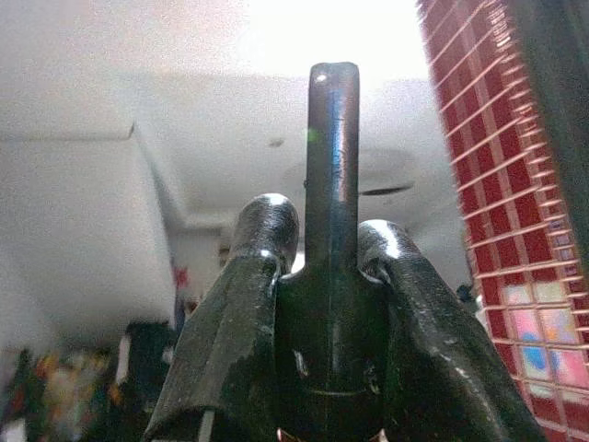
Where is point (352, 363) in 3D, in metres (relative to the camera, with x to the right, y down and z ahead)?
(0.010, 0.025, 0.067)

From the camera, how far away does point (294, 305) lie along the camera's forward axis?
7.1 cm

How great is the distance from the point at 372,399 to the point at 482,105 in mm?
678

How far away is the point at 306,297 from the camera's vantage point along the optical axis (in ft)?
0.230

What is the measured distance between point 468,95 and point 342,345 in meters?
0.712

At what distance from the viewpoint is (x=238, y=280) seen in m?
0.066

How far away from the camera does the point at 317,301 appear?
69 mm

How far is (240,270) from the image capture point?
2.69 inches

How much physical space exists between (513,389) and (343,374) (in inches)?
1.06

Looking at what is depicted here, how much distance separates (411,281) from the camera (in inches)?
2.60

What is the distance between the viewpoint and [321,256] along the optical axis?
72 mm

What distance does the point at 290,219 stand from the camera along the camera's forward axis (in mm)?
97

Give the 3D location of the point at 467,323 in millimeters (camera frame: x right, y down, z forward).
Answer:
(27, 16, 59)

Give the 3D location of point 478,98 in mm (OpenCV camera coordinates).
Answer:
(309, -208, 642)

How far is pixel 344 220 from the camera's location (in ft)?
0.243

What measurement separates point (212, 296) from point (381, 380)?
3.3 cm
